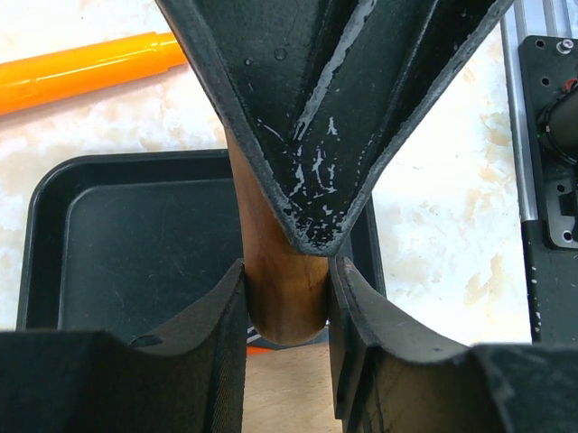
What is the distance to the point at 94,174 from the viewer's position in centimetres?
29.2

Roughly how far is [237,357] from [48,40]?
13.92 inches

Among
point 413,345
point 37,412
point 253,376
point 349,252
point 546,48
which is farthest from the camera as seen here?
point 546,48

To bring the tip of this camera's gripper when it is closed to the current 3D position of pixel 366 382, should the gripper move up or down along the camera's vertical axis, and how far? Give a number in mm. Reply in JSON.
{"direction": "down", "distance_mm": 17}

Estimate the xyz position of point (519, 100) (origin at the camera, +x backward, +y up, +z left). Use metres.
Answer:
(-0.341, 0.103, -0.206)

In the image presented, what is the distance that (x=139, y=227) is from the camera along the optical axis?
0.294 metres

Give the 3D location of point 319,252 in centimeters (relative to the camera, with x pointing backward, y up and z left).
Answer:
(-10.2, -0.9, -0.8)

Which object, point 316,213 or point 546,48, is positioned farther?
point 546,48

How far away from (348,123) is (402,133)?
12 mm

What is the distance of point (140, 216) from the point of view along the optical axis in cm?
29.7

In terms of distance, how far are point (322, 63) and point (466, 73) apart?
334mm

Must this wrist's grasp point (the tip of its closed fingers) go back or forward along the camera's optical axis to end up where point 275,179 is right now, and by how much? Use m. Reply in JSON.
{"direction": "back", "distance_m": 0.064}

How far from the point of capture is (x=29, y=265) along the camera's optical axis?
25.9 centimetres

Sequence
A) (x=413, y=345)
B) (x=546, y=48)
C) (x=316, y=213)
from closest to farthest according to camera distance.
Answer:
(x=413, y=345) < (x=316, y=213) < (x=546, y=48)

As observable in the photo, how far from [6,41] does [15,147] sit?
4.00 inches

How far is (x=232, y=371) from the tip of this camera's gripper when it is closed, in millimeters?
54

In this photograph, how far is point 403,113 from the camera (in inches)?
3.23

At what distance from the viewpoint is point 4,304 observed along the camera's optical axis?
0.901 feet

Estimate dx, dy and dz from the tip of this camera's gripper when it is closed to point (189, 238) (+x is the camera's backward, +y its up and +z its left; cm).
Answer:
(-14.5, 0.3, 7.7)

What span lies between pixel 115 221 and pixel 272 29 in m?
0.262

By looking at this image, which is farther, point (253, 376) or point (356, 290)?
point (253, 376)

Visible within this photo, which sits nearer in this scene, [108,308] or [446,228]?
[108,308]

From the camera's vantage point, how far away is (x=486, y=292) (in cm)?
29.7

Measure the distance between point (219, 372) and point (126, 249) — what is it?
0.763 ft

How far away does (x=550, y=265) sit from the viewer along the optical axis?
30.3cm

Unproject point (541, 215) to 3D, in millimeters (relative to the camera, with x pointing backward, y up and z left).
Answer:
(-311, 1, -205)

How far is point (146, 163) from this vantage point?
28.9 cm
